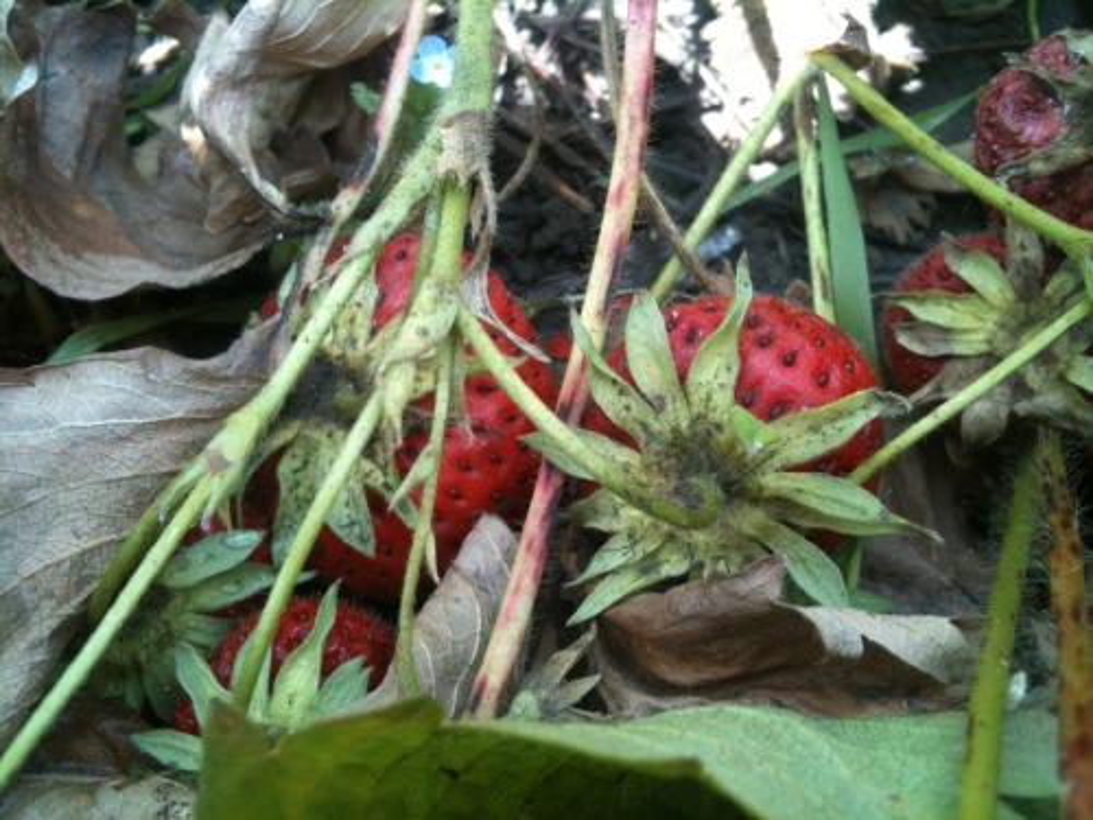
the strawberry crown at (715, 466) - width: 1.6 in
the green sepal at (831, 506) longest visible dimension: 0.7 in
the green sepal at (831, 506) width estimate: 0.2 in
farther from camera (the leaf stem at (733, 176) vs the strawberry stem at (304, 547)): the leaf stem
